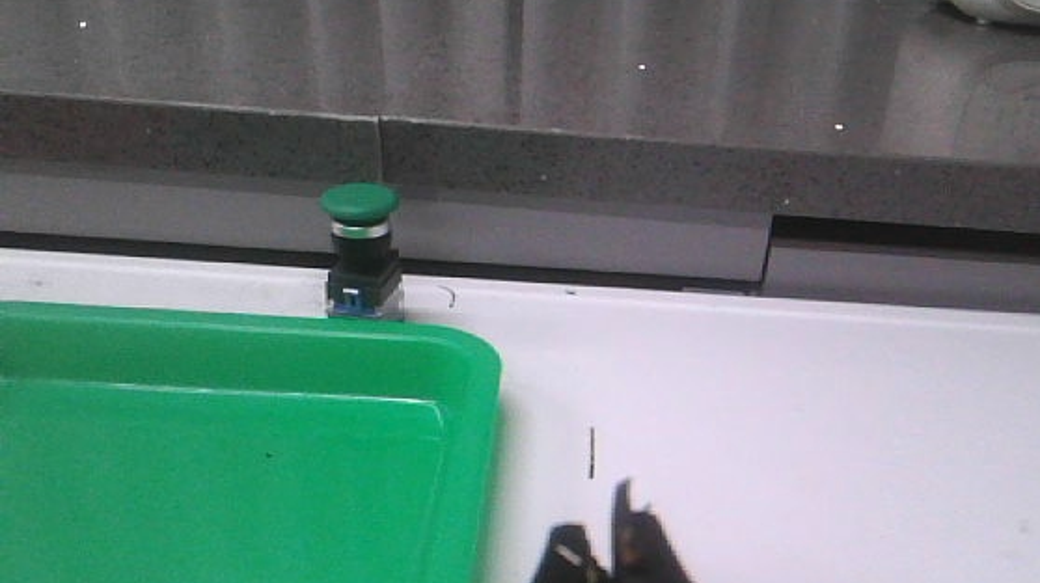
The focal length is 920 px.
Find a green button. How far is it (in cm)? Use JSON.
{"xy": [362, 203], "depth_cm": 44.7}
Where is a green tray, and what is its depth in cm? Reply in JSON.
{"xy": [243, 496], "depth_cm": 36.2}
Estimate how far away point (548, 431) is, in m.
0.423
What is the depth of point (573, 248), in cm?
55.6
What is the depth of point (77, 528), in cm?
34.1
